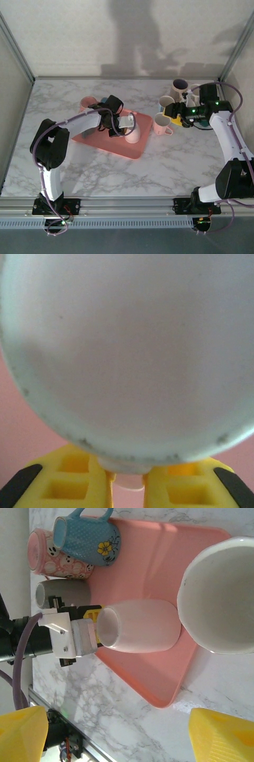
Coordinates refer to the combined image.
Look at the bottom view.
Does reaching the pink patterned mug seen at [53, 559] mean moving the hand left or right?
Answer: left
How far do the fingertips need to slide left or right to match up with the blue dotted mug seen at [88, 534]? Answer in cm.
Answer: left by 5.2 cm
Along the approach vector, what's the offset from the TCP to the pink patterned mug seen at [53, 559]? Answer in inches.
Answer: 13.6 in
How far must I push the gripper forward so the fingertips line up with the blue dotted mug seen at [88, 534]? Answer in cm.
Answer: 31.3 cm
